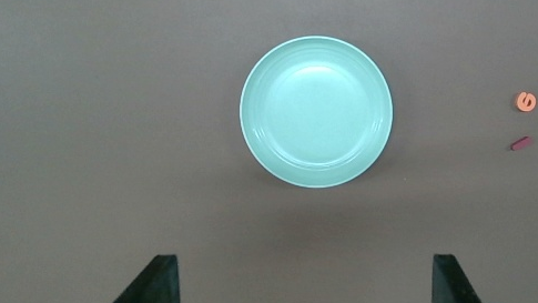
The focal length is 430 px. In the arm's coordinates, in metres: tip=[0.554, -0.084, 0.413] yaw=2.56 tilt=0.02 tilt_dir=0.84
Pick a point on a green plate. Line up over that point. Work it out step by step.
Green plate: pixel (316, 112)
Where the gripper would land: (327, 114)
Error right in the image ≈ -0.014 m
Error up in the image ≈ 0.003 m
Image right, in the arm's axes = (cos(yaw), sin(yaw)) = (cos(2.56), sin(2.56)) = (-0.836, 0.549)
Image up, in the arm's axes = (-sin(yaw), cos(yaw)) = (-0.549, -0.836)
Move = error right * image right + error up * image up = -0.014 * (-0.836, 0.549) + 0.003 * (-0.549, -0.836) = (0.010, -0.010) m
Goal = tip + move = (0.554, -0.084) + (0.010, -0.010) = (0.564, -0.094) m
Distance to move = sqrt(0.010^2 + (-0.010)^2) = 0.014 m
Lined up already (within 0.02 m)? 0.014 < 0.02, so yes
